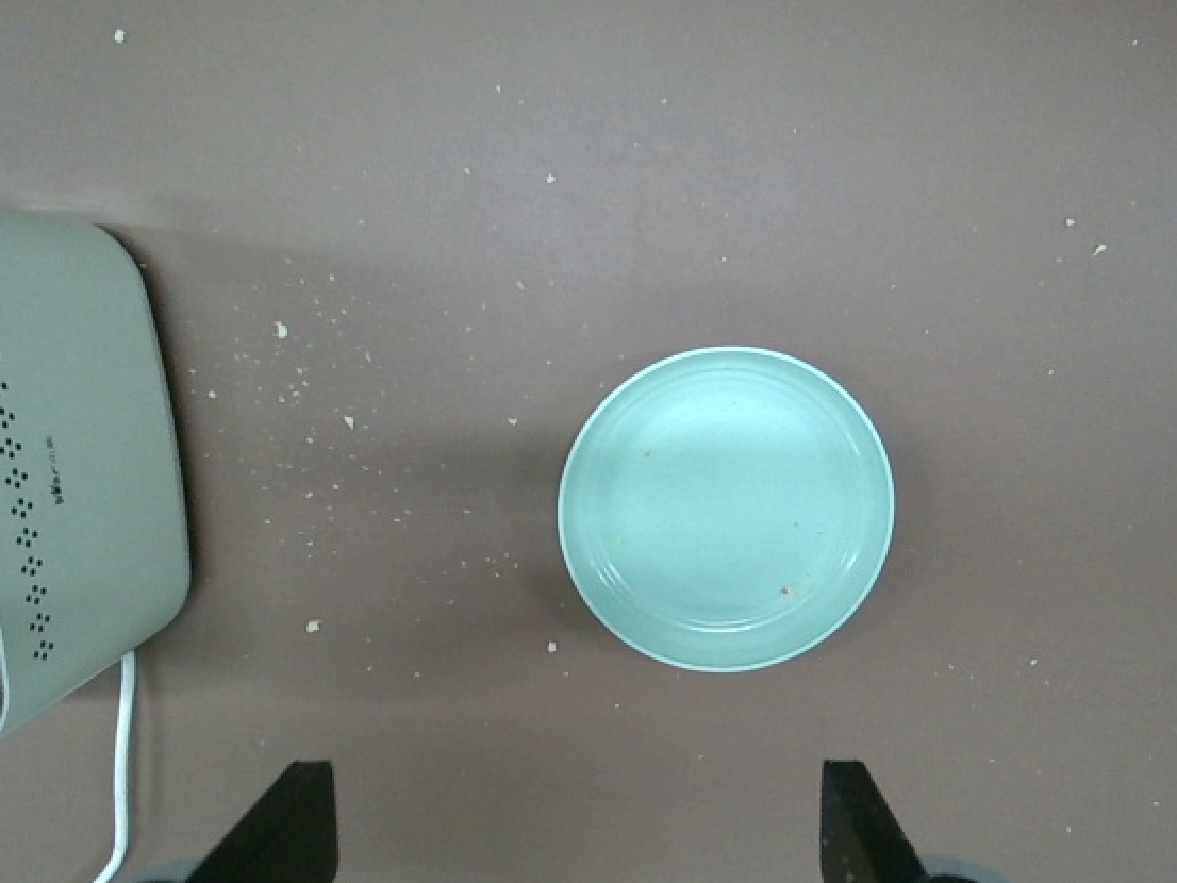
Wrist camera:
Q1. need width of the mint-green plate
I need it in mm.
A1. 198

